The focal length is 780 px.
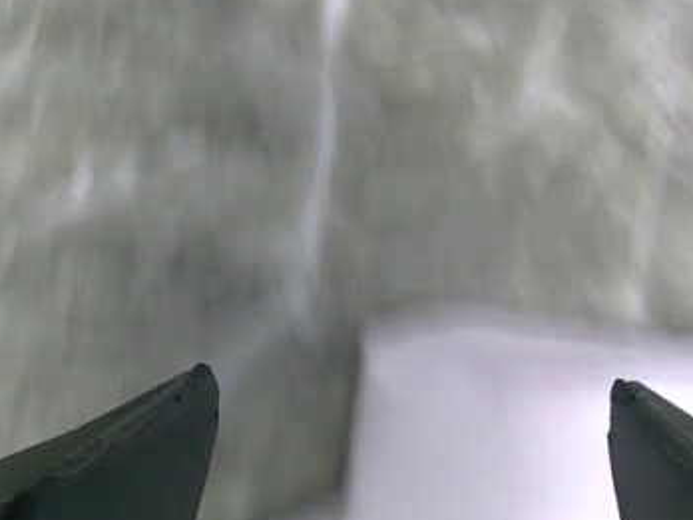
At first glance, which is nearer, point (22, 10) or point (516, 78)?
point (22, 10)

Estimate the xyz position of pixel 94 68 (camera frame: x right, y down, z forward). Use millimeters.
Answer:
(-53, -40, 174)

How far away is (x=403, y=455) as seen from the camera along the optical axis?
22.3 centimetres

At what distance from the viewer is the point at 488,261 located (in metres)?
0.220

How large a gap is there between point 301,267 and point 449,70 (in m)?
0.063

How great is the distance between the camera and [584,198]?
227 millimetres

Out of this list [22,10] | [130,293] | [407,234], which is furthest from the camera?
[407,234]

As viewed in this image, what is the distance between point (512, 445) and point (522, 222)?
6.8 centimetres

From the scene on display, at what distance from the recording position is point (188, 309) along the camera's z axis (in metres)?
0.193

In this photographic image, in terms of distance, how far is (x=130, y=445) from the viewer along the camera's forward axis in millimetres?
112

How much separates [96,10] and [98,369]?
3.13 inches

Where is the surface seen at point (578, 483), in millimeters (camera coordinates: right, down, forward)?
(71, 69, 230)

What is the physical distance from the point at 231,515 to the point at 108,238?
8.1cm

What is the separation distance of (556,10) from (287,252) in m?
0.098

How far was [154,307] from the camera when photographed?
0.190 metres

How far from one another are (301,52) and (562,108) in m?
0.077

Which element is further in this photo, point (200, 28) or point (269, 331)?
point (269, 331)

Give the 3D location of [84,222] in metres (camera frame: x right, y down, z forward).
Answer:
(-0.057, -0.008, 0.180)

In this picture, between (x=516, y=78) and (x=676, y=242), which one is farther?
(x=676, y=242)

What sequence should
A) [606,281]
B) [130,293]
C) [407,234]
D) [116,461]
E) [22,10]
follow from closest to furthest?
[116,461] → [22,10] → [130,293] → [407,234] → [606,281]

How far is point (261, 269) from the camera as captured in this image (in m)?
0.197

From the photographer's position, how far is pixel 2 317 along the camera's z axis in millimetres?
179

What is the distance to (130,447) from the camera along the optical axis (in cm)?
11.2
